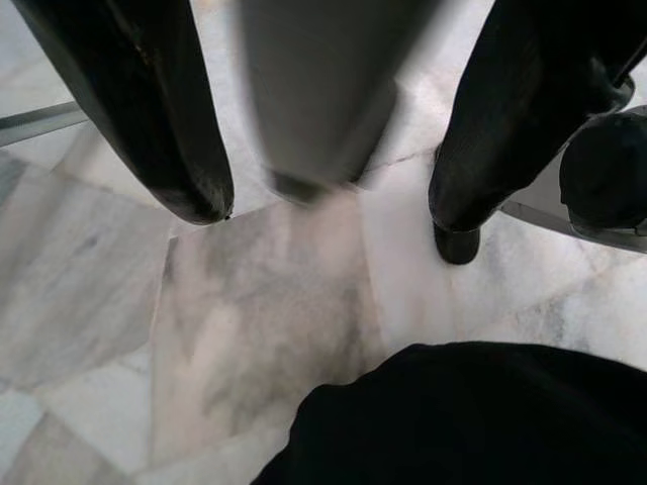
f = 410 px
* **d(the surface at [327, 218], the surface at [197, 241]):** 194 mm.
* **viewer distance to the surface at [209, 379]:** 610 mm.
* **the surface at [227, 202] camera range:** 98 mm.
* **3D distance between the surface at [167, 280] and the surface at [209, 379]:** 161 mm.
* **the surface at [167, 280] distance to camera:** 604 mm.
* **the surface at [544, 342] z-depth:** 616 mm.
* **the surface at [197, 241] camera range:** 602 mm.
